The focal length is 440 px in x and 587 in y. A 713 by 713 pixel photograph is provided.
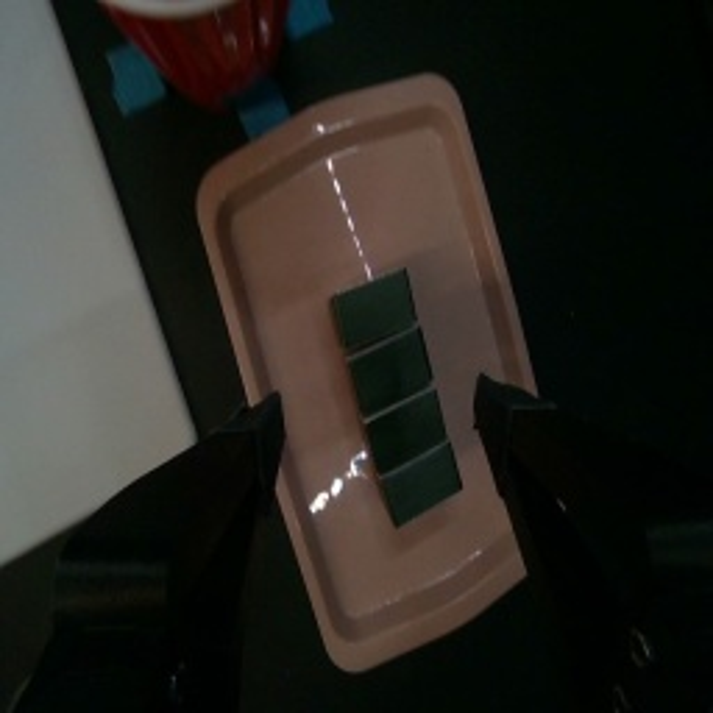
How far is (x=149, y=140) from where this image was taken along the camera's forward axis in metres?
0.207

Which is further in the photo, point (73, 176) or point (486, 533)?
point (486, 533)

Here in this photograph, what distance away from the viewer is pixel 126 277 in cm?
21.0

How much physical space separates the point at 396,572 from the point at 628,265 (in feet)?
0.631

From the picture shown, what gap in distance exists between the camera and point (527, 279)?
248 mm

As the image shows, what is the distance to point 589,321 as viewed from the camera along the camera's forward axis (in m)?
0.256

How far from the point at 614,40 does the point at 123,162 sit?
26.9 centimetres

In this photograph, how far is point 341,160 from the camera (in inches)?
8.84

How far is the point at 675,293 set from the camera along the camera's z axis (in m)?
0.266

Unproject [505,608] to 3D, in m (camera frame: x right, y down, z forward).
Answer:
(0.087, 0.112, 0.259)

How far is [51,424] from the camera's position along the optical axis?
0.208 metres

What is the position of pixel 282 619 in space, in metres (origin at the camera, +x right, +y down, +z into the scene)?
(-0.042, 0.106, 0.235)

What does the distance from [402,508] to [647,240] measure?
0.629ft

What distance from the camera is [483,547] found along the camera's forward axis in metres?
0.254

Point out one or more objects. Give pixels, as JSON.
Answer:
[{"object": "sushi roll", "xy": [388, 399]}]

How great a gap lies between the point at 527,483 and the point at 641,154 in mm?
215
